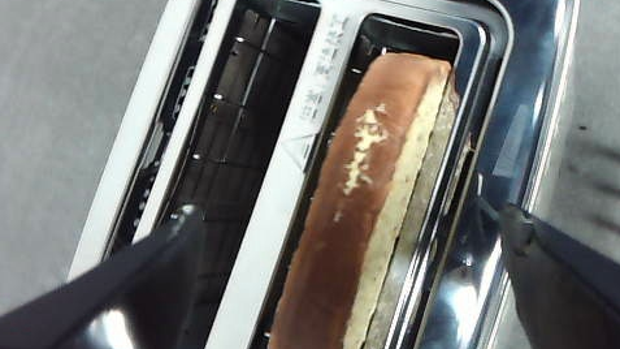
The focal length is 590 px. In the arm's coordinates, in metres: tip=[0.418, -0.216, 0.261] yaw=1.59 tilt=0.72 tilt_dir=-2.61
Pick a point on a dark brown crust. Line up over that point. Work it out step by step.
Dark brown crust: pixel (363, 229)
Going straight down, the gripper lands at: (374, 228)
Gap right in the picture ≈ -0.002 m
Gap up in the picture ≈ -0.001 m
Picture right, in the arm's axes = (cos(yaw), sin(yaw)) = (cos(1.59), sin(1.59)) = (-0.019, 1.000)
Picture up, in the arm's axes = (-sin(yaw), cos(yaw)) = (-1.000, -0.019)
Move = gap right × picture right + gap up × picture up = -0.002 × (-0.019, 1.000) + (-0.001) × (-1.000, -0.019) = (0.001, -0.002) m
Goal = tip + move = (0.418, -0.216) + (0.001, -0.002) = (0.419, -0.218) m
Length of the move = √(0.001² + (-0.002)²) = 0.002 m
Already lined up (within 0.02 m)? 0.002 < 0.02, so yes
